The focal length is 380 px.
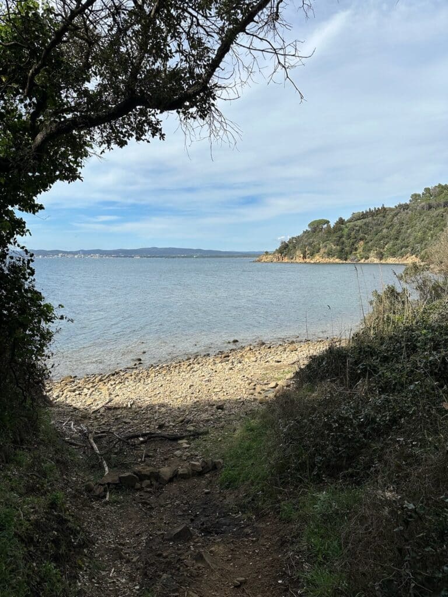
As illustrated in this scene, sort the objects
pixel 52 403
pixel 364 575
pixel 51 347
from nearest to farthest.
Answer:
pixel 364 575
pixel 52 403
pixel 51 347

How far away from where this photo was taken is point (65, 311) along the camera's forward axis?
2656 centimetres

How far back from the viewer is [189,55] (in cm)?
447

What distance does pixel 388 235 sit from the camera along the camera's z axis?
70625mm

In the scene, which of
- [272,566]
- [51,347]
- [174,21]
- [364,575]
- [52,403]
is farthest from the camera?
[51,347]

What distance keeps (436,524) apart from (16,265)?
505 centimetres

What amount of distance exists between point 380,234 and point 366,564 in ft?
255

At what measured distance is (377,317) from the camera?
10.0m

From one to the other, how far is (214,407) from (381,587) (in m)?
6.37

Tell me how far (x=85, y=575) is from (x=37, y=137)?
4371 millimetres

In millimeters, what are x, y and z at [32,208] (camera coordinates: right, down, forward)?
(-2496, -1174, 4969)

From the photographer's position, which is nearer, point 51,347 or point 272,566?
point 272,566

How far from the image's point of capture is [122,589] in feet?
10.2

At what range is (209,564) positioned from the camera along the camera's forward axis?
3.38 metres

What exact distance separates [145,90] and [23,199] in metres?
1.98

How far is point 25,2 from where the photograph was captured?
14.3 feet

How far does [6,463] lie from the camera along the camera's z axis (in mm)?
3857

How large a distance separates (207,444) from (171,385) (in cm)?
501

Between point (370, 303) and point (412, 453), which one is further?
point (370, 303)

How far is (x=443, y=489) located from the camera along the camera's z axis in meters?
2.85

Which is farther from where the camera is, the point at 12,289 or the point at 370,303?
the point at 370,303

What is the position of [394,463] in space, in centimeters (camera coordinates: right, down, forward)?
(160, 155, 357)

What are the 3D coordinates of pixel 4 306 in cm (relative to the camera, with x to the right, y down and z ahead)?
(-268, 10, 466)
